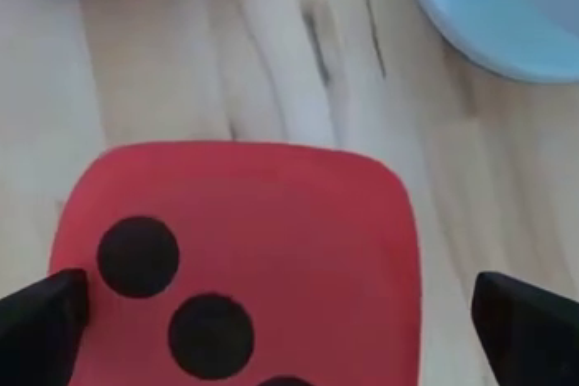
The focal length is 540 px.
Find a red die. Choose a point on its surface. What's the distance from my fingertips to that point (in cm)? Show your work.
Where the fingertips would meet: pixel (284, 292), depth ≈ 10.9 cm
Red die: pixel (240, 315), depth ≈ 10.8 cm
Ahead = object depth - fingertip depth = 10.8 - 10.9 = -0.1 cm
Right of the fingertips ≈ -0.9 cm
Down from the fingertips ≈ 0.4 cm
Total distance = sqrt(ahead^2 + right^2 + down^2) = sqrt((-0.1)^2 + (-0.9)^2 + 0.4^2) = 1.0 cm
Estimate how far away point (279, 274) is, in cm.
10.8
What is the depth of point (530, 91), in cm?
19.2
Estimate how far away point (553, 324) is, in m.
0.08
